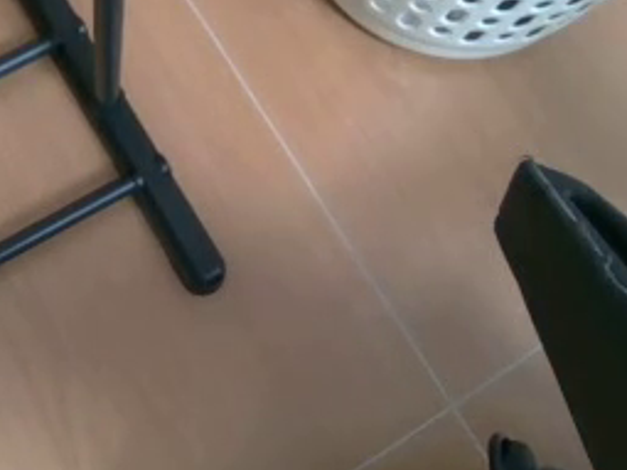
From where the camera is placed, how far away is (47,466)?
677 mm

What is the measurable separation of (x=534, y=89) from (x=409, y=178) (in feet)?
0.558

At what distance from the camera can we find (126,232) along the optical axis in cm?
74.2

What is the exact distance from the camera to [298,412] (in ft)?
2.450

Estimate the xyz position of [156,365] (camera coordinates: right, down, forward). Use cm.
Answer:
(-14.4, 11.8, 72.2)

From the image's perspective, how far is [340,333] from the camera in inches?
30.47

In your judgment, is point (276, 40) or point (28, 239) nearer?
point (28, 239)

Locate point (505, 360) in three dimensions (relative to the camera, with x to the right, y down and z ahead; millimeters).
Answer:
(173, 117, 809)

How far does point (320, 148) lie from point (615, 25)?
14.04 inches

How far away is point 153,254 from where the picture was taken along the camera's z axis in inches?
29.30

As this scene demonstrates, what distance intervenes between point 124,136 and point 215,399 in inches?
10.03

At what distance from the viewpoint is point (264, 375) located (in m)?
0.746

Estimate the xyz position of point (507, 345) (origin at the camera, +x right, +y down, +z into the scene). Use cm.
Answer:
(17.6, 10.4, 81.3)

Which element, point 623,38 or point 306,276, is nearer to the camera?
point 306,276

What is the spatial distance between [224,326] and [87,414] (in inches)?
5.86

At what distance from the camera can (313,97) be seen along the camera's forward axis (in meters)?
0.823

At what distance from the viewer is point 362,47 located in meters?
0.849

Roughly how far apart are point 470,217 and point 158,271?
31.1 cm

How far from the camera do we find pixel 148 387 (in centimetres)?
71.6

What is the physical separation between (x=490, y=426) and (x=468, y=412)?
23mm
